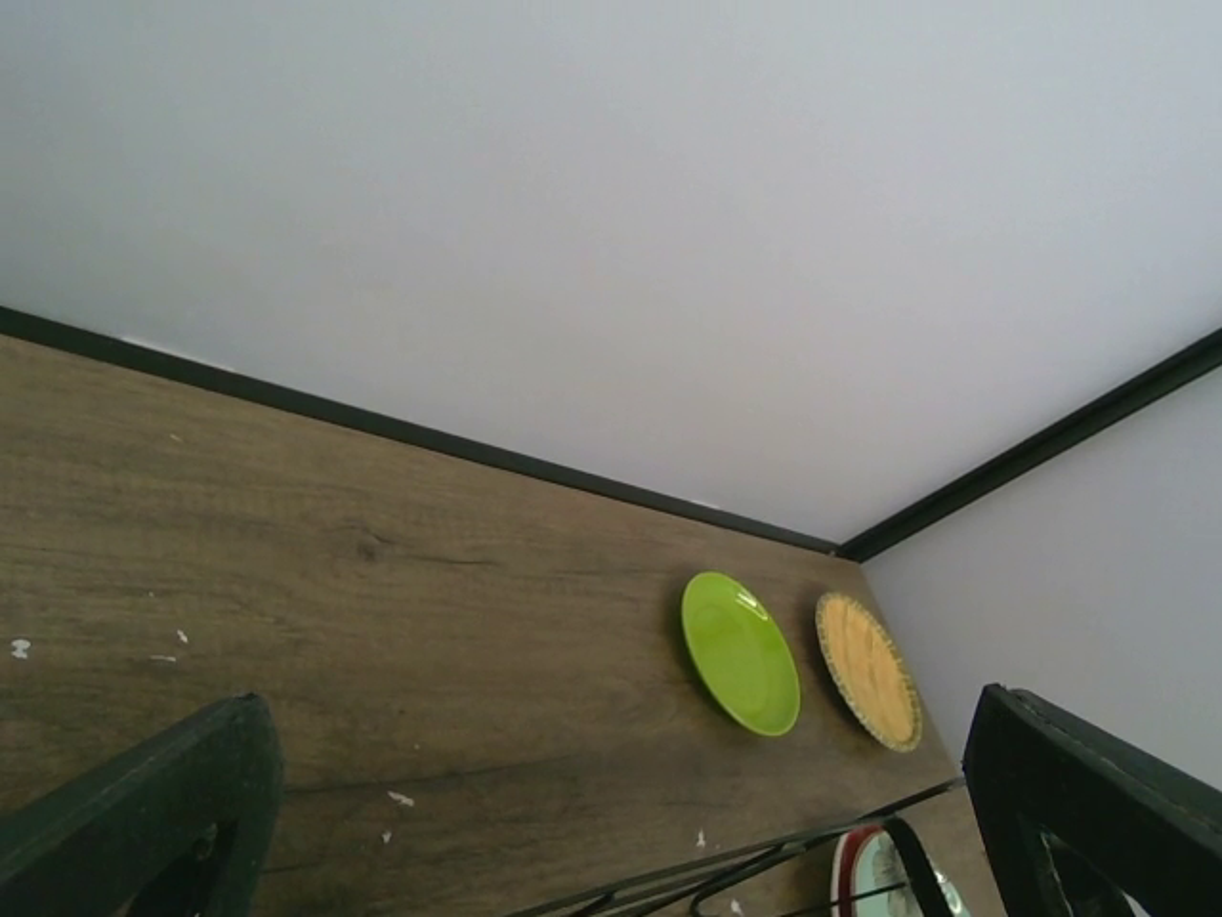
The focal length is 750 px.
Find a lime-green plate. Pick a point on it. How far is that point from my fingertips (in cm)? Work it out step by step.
Where the fingertips would meet: pixel (623, 737), depth ~ 9.5 cm
Lime-green plate: pixel (736, 640), depth ~ 67.7 cm
Ahead = object depth - fingertip depth = 67.7 - 9.5 = 58.2 cm
Right of the fingertips ~ 10.5 cm
Down from the fingertips ~ 12.4 cm
Distance = sqrt(ahead**2 + right**2 + down**2) = sqrt(58.2**2 + 10.5**2 + 12.4**2) = 60.4 cm
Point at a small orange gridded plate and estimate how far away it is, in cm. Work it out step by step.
Position in the image: (871, 677)
Edges: (829, 593), (908, 750)
Size in pixels = sqrt((908 - 829)**2 + (750 - 593)**2) = 176 px
Real size ~ 17.6 cm
Distance = focal length * real size / size in pixels = 750 * 17.6 / 176 = 75.0 cm
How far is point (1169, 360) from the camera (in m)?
0.841
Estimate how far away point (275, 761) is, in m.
0.096
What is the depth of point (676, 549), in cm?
70.2
